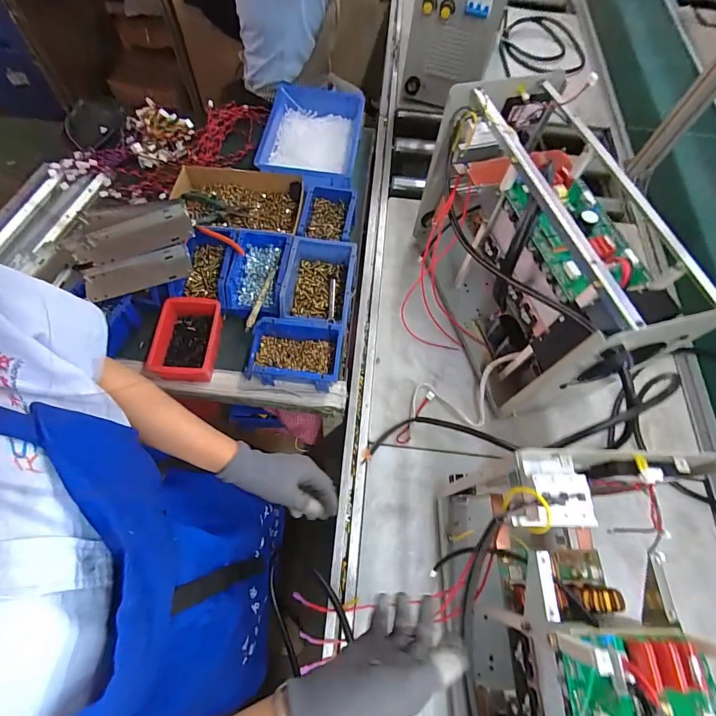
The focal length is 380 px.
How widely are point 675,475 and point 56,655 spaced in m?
0.52

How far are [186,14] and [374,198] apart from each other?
1.19 meters

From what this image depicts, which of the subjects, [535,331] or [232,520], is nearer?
[232,520]

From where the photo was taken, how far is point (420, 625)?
0.38m

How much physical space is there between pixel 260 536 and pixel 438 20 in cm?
112.0

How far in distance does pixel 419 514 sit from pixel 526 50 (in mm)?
1445

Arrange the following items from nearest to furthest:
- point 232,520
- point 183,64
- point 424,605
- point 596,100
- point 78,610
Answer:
1. point 78,610
2. point 424,605
3. point 232,520
4. point 596,100
5. point 183,64

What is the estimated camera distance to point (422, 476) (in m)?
0.63

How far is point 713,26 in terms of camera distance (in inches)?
58.90

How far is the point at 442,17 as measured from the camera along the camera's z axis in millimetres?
862

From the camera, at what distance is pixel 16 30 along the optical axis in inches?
68.04

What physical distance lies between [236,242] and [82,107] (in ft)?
2.03

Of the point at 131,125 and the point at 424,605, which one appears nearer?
the point at 424,605

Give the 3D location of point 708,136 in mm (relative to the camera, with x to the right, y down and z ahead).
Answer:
(969, -610, 1098)

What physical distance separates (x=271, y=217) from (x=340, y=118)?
330 mm

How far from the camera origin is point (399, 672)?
308mm

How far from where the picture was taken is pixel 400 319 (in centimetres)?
73.9

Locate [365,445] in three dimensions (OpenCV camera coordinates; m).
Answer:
(0.012, 0.155, 0.649)

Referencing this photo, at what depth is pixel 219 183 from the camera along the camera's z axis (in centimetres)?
80.9

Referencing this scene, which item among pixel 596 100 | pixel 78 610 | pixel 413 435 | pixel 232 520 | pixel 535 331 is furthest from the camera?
pixel 596 100

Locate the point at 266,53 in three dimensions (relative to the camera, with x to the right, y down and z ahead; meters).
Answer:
(-0.258, -0.846, 1.088)

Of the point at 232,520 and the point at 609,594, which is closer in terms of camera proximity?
the point at 609,594

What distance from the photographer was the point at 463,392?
706 mm
